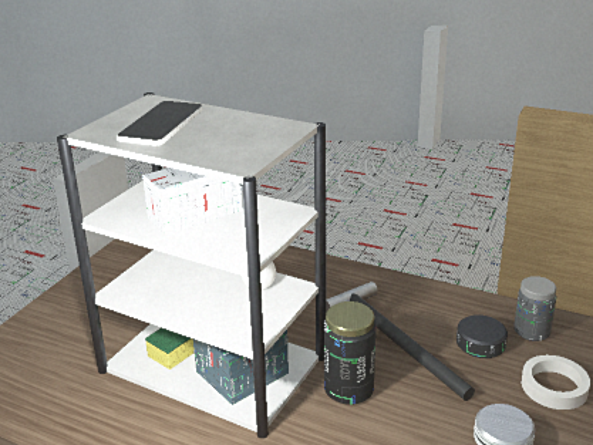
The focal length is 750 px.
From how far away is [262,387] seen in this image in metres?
1.100

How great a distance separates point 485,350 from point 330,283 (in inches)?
13.66

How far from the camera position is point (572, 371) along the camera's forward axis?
49.08 inches

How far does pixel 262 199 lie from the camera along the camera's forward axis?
1196 millimetres

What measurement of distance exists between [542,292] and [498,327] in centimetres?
9.7

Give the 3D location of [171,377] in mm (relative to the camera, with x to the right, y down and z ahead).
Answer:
(-210, 259, 1257)

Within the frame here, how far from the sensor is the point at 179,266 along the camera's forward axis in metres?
1.291

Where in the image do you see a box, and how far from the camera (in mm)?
[188, 198], 1099 mm

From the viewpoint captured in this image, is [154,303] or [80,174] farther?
[80,174]

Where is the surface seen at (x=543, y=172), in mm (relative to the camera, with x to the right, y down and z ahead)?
(747, -151, 2269)

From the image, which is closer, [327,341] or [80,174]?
[327,341]

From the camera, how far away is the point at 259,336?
3.458ft

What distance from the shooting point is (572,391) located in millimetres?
1194

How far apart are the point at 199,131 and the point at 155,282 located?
0.303 m

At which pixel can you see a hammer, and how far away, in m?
(405,340), 1.309 m

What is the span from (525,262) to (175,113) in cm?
162.8

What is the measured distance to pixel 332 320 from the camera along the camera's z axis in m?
1.154

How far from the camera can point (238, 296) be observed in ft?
3.972
